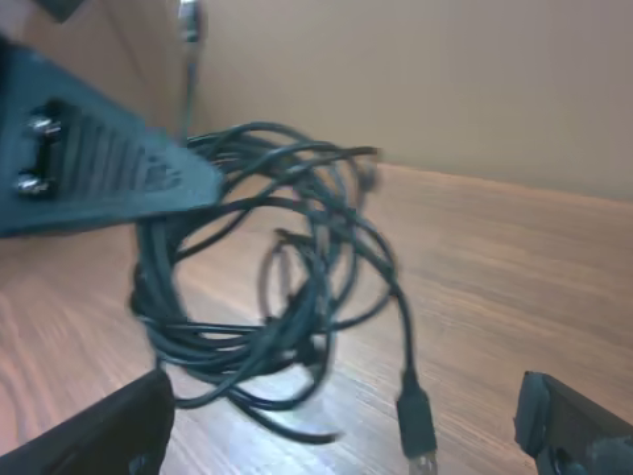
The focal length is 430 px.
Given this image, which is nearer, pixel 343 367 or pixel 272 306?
pixel 343 367

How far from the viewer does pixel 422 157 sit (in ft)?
2.35

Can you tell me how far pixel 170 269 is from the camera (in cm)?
17.5

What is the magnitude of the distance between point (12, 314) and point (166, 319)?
2.169 ft

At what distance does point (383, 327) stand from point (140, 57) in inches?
31.49

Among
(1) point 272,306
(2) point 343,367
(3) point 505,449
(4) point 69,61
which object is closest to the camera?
(3) point 505,449

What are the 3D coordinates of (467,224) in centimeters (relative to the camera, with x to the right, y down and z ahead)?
(20.5, -1.7, 56.5)

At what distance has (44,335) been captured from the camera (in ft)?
2.03

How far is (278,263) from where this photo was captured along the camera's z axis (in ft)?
2.00

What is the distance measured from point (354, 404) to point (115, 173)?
31.6cm

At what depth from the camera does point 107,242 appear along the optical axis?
0.80 m

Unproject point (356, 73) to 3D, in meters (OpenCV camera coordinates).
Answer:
(0.068, -0.272, 0.703)

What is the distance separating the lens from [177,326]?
0.554ft

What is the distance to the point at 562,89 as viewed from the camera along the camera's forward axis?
1.666 ft

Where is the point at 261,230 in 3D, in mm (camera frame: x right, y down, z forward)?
(-86, -12, 695)

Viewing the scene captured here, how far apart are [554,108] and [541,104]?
0.02m

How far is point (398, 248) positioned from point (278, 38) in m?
0.46

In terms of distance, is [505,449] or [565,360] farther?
[565,360]

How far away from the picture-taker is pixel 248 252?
2.138ft

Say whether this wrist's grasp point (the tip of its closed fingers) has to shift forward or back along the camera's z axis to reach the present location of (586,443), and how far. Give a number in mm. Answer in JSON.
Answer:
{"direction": "back", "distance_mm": 28}

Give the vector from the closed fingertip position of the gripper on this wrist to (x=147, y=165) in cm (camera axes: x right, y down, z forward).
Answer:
(-7.0, -6.1, 7.0)

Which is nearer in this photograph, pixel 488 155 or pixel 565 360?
pixel 565 360

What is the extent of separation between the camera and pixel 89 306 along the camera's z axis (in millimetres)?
647

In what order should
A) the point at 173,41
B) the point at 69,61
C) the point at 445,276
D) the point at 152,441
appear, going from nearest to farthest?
the point at 152,441 < the point at 445,276 < the point at 69,61 < the point at 173,41

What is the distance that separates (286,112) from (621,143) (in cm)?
59.5

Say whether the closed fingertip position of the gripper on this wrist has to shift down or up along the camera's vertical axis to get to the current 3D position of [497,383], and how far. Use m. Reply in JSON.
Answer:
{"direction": "down", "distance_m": 0.097}

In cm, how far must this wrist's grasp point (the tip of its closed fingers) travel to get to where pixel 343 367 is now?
35.5
